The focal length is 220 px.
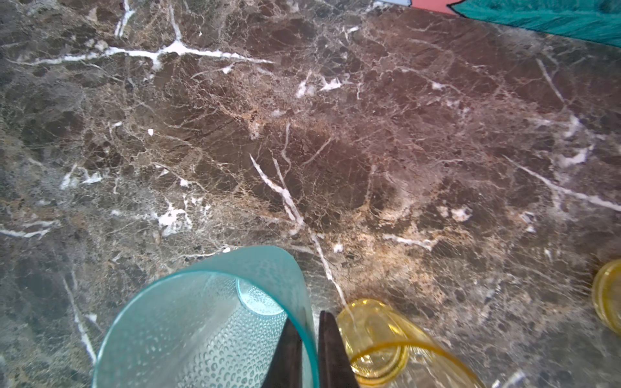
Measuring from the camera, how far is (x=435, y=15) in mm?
206

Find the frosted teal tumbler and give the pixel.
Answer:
(208,322)

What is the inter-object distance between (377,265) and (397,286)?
23 millimetres

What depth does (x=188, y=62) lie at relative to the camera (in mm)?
219

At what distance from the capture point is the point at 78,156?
219 mm

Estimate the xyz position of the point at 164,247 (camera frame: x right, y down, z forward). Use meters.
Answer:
(-0.135, 0.042, 0.205)

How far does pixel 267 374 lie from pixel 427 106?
22.2cm

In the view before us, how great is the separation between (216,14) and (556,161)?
0.341 meters

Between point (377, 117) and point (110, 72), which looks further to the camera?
point (110, 72)

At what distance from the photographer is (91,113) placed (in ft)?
0.729

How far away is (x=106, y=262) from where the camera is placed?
20.8 centimetres

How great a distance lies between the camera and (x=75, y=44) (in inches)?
9.05

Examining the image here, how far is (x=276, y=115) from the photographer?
208 mm

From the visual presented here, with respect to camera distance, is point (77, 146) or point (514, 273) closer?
point (514, 273)

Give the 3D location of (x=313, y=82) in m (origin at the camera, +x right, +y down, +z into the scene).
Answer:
(0.006, -0.104, 0.208)

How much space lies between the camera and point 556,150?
0.617ft

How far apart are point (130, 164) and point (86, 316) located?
0.140m
